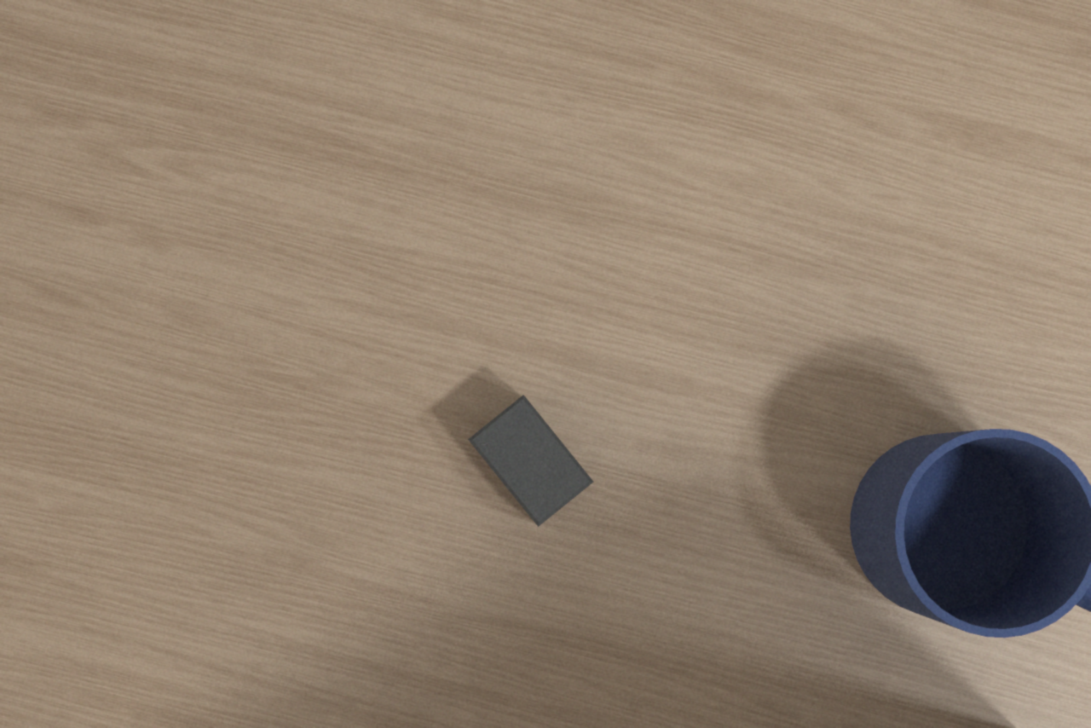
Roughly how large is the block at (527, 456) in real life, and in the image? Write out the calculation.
Actual size ≈ 4.2 cm
Endpoints: (495, 416), (565, 503)
Size in pixels = √((565 − 495)² + (503 − 416)²) = 112 px
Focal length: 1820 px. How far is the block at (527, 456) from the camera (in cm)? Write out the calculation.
Depth = focal length × actual size / size in pixels = 1820 × 4.2 / 112 = 68.2 cm
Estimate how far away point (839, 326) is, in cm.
72.6
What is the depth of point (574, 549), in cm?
72.0
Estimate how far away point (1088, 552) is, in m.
0.638
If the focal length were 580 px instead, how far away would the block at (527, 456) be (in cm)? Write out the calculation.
Depth = focal length × actual size / size in pixels = 580 × 4.2 / 112 = 21.8 cm
